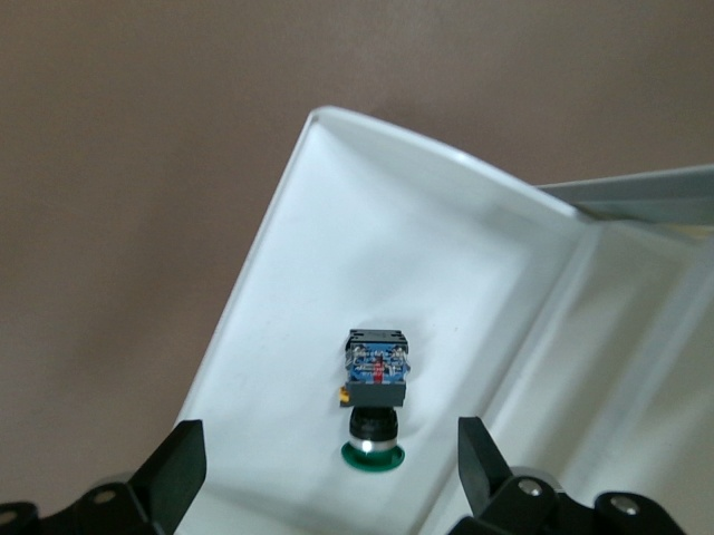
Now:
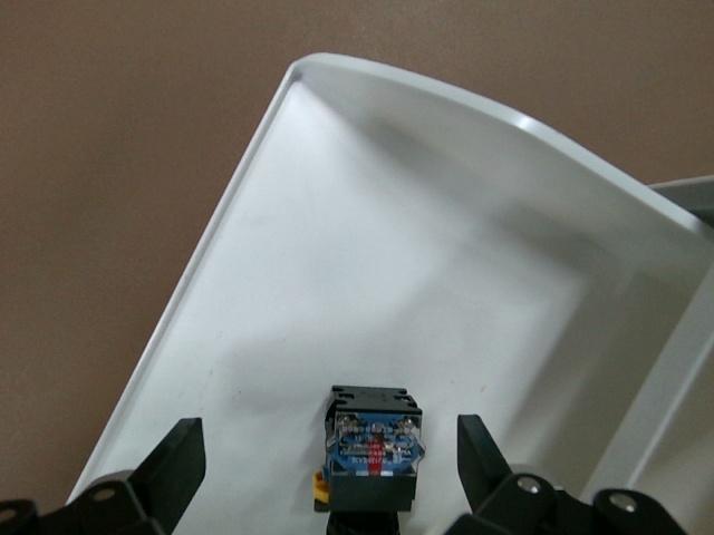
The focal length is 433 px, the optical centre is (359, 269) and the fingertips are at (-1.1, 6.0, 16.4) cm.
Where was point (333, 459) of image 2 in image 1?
[350, 374]
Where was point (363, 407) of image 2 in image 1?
[368, 340]
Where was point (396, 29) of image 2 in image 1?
[391, 57]
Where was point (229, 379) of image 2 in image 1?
[280, 327]
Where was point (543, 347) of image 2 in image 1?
[500, 299]
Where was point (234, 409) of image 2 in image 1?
[285, 346]
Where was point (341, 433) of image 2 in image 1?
[355, 356]
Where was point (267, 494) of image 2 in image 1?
[309, 400]
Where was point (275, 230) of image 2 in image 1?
[305, 225]
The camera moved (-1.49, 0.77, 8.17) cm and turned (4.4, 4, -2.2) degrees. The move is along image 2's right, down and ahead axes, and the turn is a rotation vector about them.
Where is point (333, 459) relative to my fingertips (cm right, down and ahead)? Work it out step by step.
In image 1: (350, 374)
Lens distortion: small
Without the rotation = (350, 374) rotated by (-4.4, -4, 2.2) degrees = (314, 409)
Disparity in y = 409 - 459 = -50 px
Pixels from centre = 409 - 269 = 140 px
Depth = (focal length * move down - pixels from centre * move ahead) / disparity = (433 * 0.77 - 140 * 8.17) / (-50) = (333.41 - 1143.8) / (-50) = -810.39 / (-50) = 16.2 cm
Right of the camera = (x - centre x) * depth / focal length = (333 - 359) * 16.2 / 433 = -1.0 cm
Down from the camera = (y - centre y) * depth / focal length = (459 - 269) * 16.2 / 433 = 7.1 cm
From the fingertips = (right, down, depth) - fingertips = (-1.0, 7.1, 16.2) - (-1.1, 6.0, 16.4) = (0.1, 1.1, -0.2) cm
Between the fingers? maybe
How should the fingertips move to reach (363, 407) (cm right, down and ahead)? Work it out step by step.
In image 1: (368, 340)
Lens distortion: small
Without the rotation = (368, 340) rotated by (-4.4, -4, 2.2) degrees = (334, 374)
Disparity in y = 374 - 407 = -33 px
Pixels from centre = 374 - 269 = 105 px
Depth = (focal length * move down - pixels from centre * move ahead) / disparity = (433 * 0.77 - 105 * 8.17) / (-33) = (333.41 - 857.85) / (-33) = -524.44 / (-33) = 15.9 cm
Right of the camera = (x - centre x) * depth / focal length = (363 - 359) * 15.9 / 433 = 0.1 cm
Down from the camera = (y - centre y) * depth / focal length = (407 - 269) * 15.9 / 433 = 5.1 cm
From the fingertips = (right, down, depth) - fingertips = (0.1, 5.1, 15.9) - (-1.1, 6.0, 16.4) = (1.2, -0.9, -0.5) cm
Between the fingers? yes
